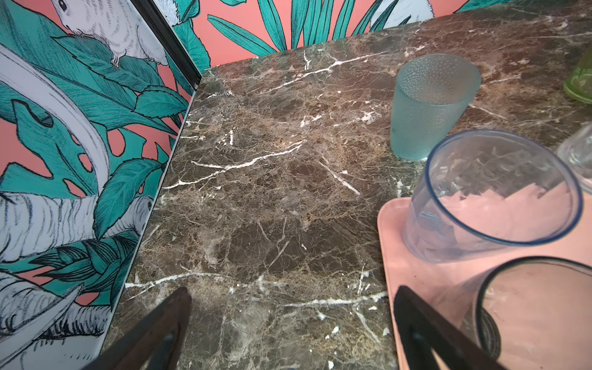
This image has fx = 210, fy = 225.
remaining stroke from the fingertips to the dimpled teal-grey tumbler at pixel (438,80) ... 0.19 m
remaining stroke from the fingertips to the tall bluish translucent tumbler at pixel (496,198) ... 0.09 m
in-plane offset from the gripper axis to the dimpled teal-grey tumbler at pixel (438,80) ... 0.17 m right / 0.08 m up
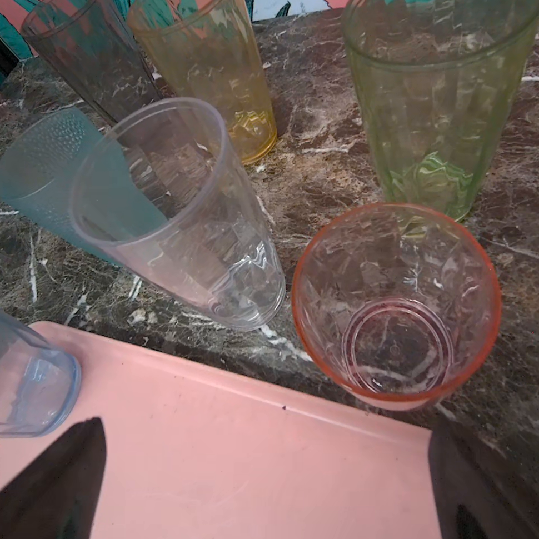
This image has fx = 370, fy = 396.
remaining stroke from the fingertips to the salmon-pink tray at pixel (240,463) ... 0.08 m
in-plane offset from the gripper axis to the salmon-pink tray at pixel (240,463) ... 0.01 m left / 0.13 m down
